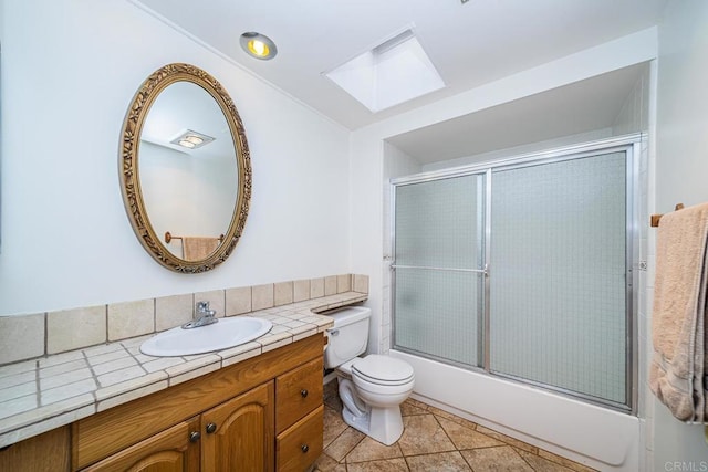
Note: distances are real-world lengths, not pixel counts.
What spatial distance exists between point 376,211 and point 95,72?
1.76 metres

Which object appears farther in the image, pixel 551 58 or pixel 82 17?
pixel 551 58

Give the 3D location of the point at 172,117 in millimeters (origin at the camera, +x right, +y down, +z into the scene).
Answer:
(-874, -568, 1240)

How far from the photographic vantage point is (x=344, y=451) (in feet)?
4.91

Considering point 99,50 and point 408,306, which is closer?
point 99,50

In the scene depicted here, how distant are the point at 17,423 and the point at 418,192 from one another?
2.17 metres

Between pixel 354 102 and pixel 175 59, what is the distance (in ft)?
3.57

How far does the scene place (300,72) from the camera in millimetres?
1589

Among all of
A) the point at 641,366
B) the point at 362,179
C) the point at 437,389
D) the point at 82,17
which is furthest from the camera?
the point at 362,179

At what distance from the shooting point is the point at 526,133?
206 cm

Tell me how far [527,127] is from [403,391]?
207 centimetres

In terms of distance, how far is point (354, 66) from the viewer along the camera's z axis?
1793 millimetres

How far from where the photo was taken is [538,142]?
7.38 feet

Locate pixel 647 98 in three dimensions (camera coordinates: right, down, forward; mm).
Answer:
(1467, -685, 1290)

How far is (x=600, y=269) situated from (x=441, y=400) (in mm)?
1331

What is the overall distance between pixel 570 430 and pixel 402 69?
2.49m

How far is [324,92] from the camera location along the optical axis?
70.5 inches

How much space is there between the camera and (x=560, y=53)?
142 cm

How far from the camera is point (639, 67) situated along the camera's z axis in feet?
4.29

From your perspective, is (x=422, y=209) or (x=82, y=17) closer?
(x=82, y=17)

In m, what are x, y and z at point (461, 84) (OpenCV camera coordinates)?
(0.71, -1.00, 1.70)

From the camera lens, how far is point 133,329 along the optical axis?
1100mm

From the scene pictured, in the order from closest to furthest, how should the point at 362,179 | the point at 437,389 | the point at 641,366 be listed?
the point at 641,366
the point at 437,389
the point at 362,179
